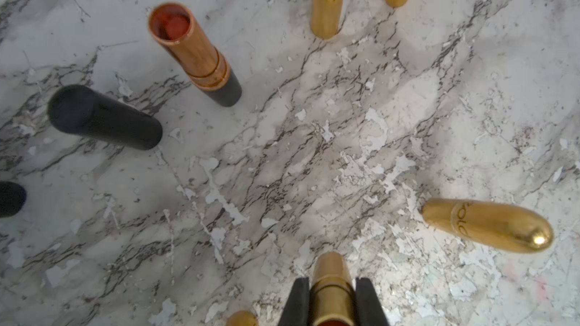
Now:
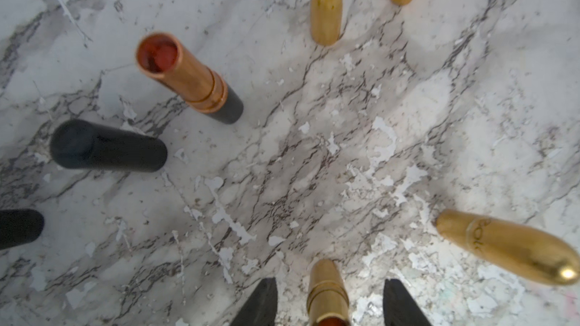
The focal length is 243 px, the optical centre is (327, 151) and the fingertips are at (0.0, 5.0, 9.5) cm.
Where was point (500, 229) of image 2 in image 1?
[481, 208]
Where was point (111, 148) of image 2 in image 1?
[111, 118]
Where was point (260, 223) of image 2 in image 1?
[253, 205]
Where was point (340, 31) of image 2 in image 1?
[338, 26]
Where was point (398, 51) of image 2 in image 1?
[392, 49]
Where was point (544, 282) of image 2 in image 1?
[519, 251]
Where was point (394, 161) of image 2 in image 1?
[385, 150]
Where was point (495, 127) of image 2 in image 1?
[477, 124]
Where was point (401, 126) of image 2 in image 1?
[392, 118]
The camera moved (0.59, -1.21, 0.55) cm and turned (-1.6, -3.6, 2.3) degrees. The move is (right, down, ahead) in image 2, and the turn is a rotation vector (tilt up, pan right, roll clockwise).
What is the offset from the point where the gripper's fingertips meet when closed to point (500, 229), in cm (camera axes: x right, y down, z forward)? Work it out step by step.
Same point in image 1: (481, 208)
Lens distortion: small
Without the rotation = (481, 208) rotated by (1.6, 3.6, -2.3) degrees = (504, 196)
Shift in y = 196 - 229 = -33 px
Pixels from centre = 196 - 151 = 45 px
Depth = (focal length × move down - pixels from centre × move ahead) / shift = (243 × (-1.21) - 45 × 0.55) / (-33) = (-294.03 - 24.75) / (-33) = -318.78 / (-33) = 9.7 cm
Right of the camera ≈ 6.9 cm
Down from the camera ≈ 2.9 cm
From the fingertips = (right, down, depth) - fingertips = (6.9, 2.9, 9.7) - (0.0, 5.0, 9.5) = (6.9, -2.1, 0.2) cm
Between the fingers? no
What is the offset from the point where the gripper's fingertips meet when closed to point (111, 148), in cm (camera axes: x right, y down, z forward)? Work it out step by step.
Same point in image 1: (111, 118)
Lens distortion: small
Without the rotation = (111, 118) rotated by (1.6, 3.6, -2.3) degrees = (135, 121)
Shift in y = 121 - 148 = -27 px
Pixels from centre = 121 - 151 = -30 px
Depth = (focal length × move down - pixels from centre × move ahead) / shift = (243 × (-1.21) - (-30) × 0.55) / (-27) = (-294.03 - (-16.5)) / (-27) = -277.53 / (-27) = 10.3 cm
Right of the camera = (x - centre x) × depth / focal length = (111 - 327) × 10.3 / 243 = -9.2 cm
Down from the camera = (y - centre y) × depth / focal length = (148 - 151) × 10.3 / 243 = -0.1 cm
From the fingertips = (right, down, depth) - fingertips = (-9.2, -0.1, 10.3) - (0.0, 5.0, 9.5) = (-9.2, -5.1, 0.8) cm
Between the fingers? no
